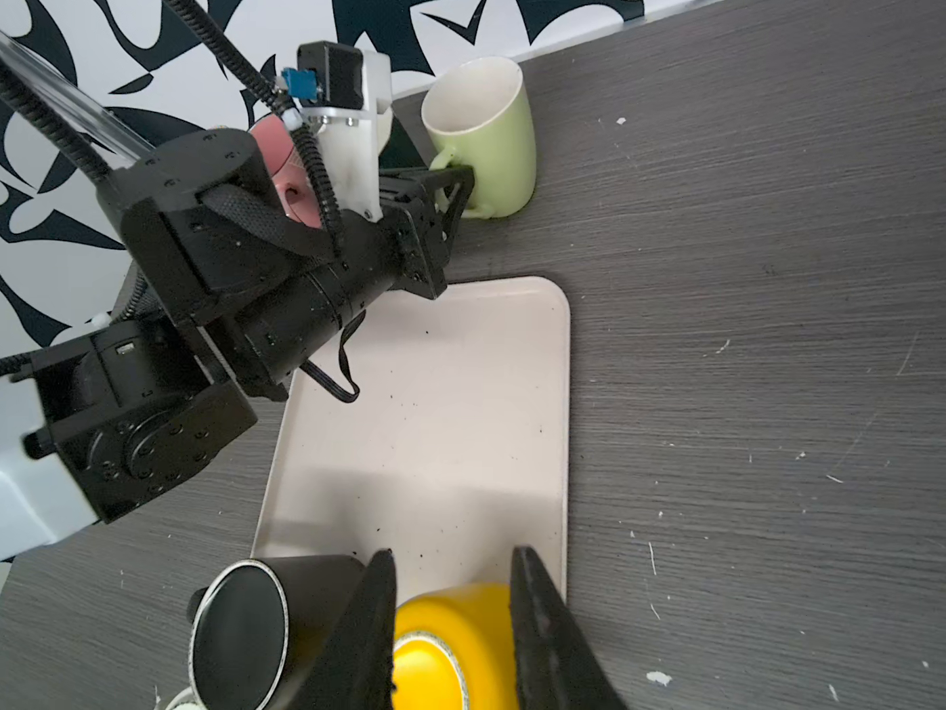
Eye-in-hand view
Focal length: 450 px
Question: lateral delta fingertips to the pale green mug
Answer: The off-center distance of the pale green mug from the gripper centerline is 0.8 in to the right.

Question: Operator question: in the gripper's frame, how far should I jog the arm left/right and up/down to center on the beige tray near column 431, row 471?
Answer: Aligning the claw with the beige tray near column 431, row 471 in gripper coordinates takes 0.6 in to the left and 7.3 in down.

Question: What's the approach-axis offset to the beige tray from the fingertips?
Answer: The gripper's remaining advance to be level with the beige tray is 8.2 in.

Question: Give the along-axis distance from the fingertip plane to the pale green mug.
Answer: Depth-wise, along the approach, the pale green mug lies in front of the fingers by 11.4 in.

